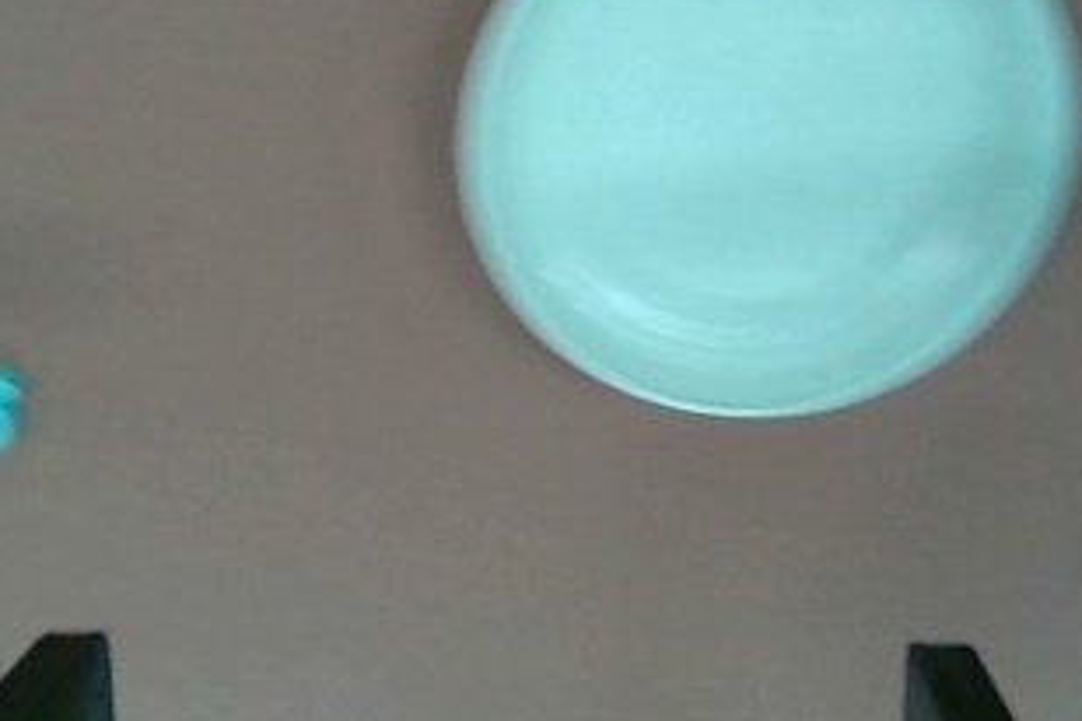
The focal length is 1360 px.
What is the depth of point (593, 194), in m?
0.47
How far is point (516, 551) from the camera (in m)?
0.53
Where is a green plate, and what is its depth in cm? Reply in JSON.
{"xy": [768, 131], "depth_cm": 46.1}
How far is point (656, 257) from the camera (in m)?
0.48
